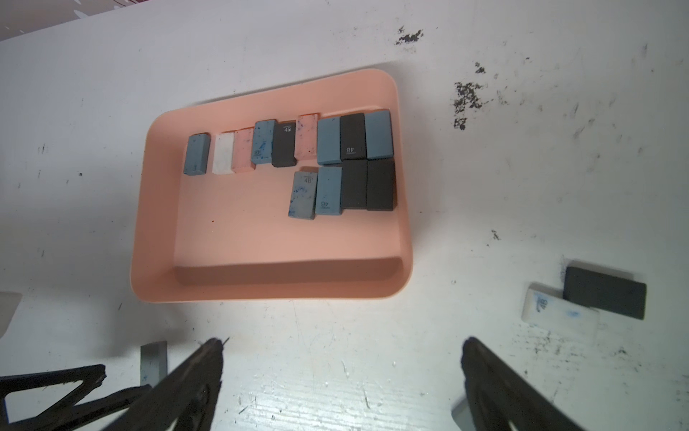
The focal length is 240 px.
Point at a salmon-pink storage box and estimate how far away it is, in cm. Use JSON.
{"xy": [272, 291], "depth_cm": 22.2}
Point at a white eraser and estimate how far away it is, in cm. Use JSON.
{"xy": [559, 309], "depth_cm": 18.4}
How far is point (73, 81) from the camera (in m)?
0.38
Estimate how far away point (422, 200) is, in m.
0.23
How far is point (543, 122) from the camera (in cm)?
21.7
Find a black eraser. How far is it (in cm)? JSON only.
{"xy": [603, 292], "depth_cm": 18.0}
